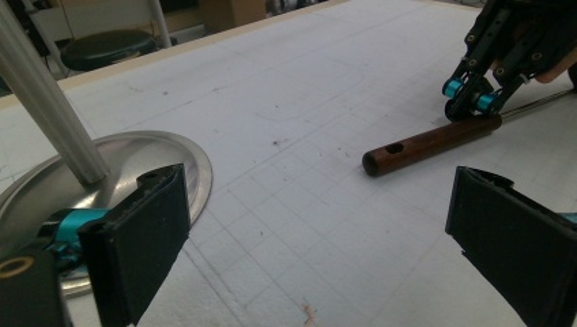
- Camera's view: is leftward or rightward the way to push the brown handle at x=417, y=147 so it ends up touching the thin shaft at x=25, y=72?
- leftward
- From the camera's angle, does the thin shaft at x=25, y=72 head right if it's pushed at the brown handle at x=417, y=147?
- yes
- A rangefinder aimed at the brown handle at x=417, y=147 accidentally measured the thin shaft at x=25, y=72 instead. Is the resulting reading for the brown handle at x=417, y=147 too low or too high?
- too low
